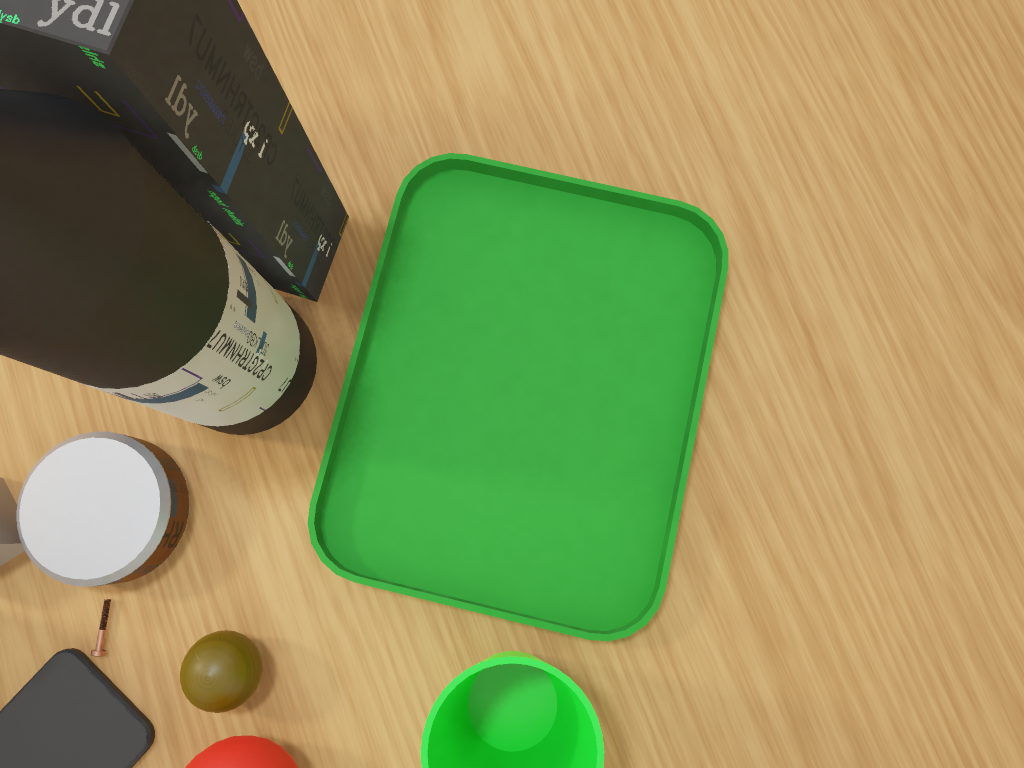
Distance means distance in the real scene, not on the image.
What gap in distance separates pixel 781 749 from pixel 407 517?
0.25 metres

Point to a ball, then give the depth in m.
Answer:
(221, 671), 0.420 m

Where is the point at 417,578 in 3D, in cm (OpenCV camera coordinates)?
(-5.5, 11.2, 46.6)

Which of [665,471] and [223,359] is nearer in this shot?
[223,359]

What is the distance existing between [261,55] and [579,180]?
21.7cm

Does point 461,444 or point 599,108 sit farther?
point 599,108

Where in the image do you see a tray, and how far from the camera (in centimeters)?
[523, 397], 48.5 centimeters

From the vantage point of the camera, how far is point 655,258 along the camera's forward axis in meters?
0.50

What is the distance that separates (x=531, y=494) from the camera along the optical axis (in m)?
0.47

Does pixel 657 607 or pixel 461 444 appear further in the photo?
pixel 461 444

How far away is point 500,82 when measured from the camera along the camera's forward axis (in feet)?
1.73

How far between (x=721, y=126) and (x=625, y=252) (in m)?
0.11

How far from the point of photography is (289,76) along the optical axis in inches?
20.79

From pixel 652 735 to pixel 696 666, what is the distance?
0.149 feet

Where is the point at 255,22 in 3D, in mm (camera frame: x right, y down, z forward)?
(-170, -240, 535)

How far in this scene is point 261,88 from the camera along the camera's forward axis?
0.34 metres

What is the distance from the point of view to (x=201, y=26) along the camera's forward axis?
0.28m

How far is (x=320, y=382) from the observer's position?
490mm

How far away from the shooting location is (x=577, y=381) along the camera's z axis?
48.7 centimetres
